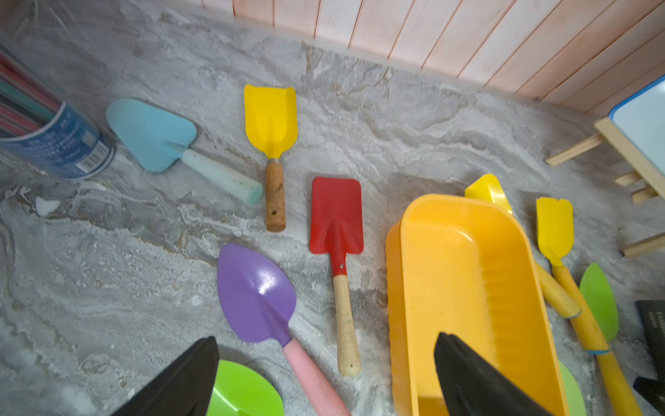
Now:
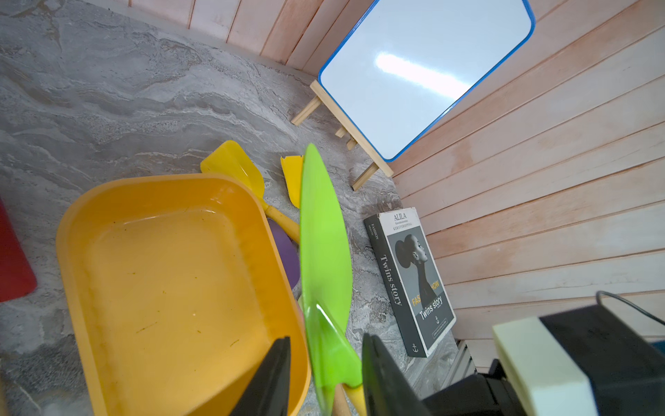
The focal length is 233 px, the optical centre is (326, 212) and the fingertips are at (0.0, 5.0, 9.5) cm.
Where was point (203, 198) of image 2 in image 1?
[463, 220]
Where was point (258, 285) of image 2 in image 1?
[498, 319]
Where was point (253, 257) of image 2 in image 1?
[500, 289]
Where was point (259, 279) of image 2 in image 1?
[502, 313]
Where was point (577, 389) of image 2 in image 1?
out of view
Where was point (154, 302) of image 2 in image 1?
[416, 291]
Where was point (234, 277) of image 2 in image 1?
[474, 300]
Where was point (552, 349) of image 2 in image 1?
out of view
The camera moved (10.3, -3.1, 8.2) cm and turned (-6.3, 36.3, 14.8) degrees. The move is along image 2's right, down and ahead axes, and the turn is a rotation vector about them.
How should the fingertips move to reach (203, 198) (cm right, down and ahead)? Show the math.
Same point in image 1: (463, 220)
Lens distortion: small
Corrected for the turn = (463, 220) rotated by (6.3, -36.3, -14.8) degrees = (299, 182)
Parallax in x = 299 - 203 = 96 px
Pixels from centre = 299 - 326 = -27 px
Depth = (focal length * move right - pixels from centre * move ahead) / parallax = (233 * 10.3 - (-27) * 8.2) / 96 = (2399.9 - (-221.4)) / 96 = 2621.3 / 96 = 27.3 cm
Right of the camera = (x - centre x) * depth / focal length = (203 - 326) * 27.3 / 233 = -14.4 cm
Down from the camera = (y - centre y) * depth / focal length = (198 - 212) * 27.3 / 233 = -1.6 cm
From the fingertips = (right, down, depth) - fingertips = (-14.4, -1.6, 27.3) - (0.0, 5.0, 9.5) = (-14.4, -6.6, 17.8) cm
Between the fingers? no
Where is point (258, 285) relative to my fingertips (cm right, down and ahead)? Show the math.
Same point in image 1: (498, 319)
Lens distortion: small
Corrected for the turn = (498, 319) rotated by (6.3, -36.3, -14.8) degrees = (338, 251)
Parallax in x = 338 - 258 = 80 px
Pixels from centre = 338 - 326 = 12 px
Depth = (focal length * move right - pixels from centre * move ahead) / parallax = (233 * 10.3 - 12 * 8.2) / 80 = (2399.9 - 98.4) / 80 = 2301.5 / 80 = 28.8 cm
Right of the camera ~ -8.4 cm
Down from the camera ~ 8.4 cm
From the fingertips = (right, down, depth) - fingertips = (-8.4, 8.4, 28.8) - (0.0, 5.0, 9.5) = (-8.4, 3.4, 19.3) cm
Between the fingers? no
